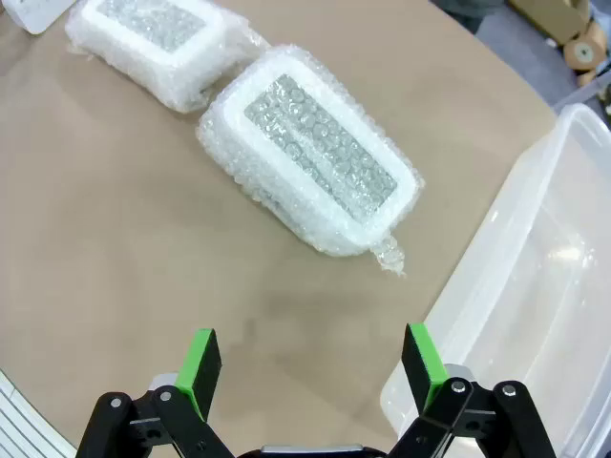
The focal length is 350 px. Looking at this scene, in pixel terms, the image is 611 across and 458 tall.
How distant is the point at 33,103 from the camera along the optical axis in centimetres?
24.9

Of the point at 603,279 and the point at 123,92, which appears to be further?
the point at 603,279

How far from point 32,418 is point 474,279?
0.398 meters

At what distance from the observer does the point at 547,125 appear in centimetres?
33.5

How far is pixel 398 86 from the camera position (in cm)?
30.6

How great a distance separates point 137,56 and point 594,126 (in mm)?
385

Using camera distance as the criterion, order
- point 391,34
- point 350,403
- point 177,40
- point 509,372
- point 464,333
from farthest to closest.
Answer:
point 391,34 → point 509,372 → point 350,403 → point 177,40 → point 464,333

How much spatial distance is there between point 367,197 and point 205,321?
148 millimetres

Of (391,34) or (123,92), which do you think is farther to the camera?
(391,34)

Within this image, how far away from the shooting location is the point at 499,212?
27.2cm

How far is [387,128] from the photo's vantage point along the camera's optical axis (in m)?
0.296

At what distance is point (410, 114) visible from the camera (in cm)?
30.3

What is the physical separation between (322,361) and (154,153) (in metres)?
0.214

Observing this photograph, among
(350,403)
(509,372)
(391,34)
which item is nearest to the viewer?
(350,403)

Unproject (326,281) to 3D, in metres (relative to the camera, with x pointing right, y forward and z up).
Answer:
(0.016, 0.268, -0.036)

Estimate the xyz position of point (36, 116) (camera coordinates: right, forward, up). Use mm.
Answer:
(-259, 248, 114)

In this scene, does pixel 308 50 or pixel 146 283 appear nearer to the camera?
pixel 146 283

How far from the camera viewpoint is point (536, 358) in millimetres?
287

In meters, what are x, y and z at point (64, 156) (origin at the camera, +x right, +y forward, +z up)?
(-0.213, 0.249, 0.070)

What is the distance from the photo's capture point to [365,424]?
25.5 centimetres

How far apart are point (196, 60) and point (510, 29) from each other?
2.189 meters

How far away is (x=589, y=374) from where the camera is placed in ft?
0.784

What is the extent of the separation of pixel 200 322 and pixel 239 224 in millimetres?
80
